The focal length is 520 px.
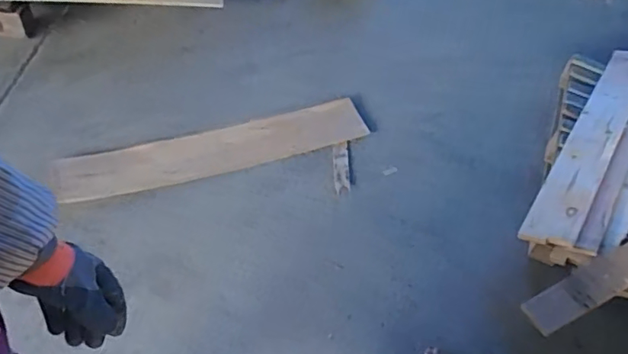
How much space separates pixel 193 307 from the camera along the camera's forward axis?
54.28 inches

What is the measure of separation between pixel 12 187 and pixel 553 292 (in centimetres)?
125.0

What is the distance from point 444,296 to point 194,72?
3.927 feet

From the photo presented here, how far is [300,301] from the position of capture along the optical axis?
1404 mm

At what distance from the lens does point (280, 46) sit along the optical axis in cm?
202.2

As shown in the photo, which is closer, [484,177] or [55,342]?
[55,342]

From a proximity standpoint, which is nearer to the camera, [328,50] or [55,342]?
[55,342]

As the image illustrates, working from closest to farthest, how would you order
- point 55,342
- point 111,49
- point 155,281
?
point 55,342 → point 155,281 → point 111,49

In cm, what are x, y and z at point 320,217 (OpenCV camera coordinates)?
(2.0, 12.1, 157.8)

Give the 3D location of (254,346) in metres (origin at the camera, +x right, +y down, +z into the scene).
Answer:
(-0.149, 0.427, 1.319)

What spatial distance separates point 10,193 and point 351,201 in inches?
49.09

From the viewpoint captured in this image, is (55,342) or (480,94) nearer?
(55,342)

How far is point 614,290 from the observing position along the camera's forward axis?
1.28 meters

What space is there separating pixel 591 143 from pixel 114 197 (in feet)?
4.89

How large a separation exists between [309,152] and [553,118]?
0.94 meters

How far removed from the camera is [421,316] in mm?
1397

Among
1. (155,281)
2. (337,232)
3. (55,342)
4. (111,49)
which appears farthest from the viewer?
(111,49)

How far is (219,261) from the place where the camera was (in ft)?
4.77

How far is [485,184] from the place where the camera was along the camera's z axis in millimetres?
1742

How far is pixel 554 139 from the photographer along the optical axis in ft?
5.85

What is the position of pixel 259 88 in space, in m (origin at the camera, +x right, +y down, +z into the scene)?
(-0.202, -0.329, 1.943)

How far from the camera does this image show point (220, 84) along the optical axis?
1.94 m

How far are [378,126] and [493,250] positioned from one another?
0.57 m
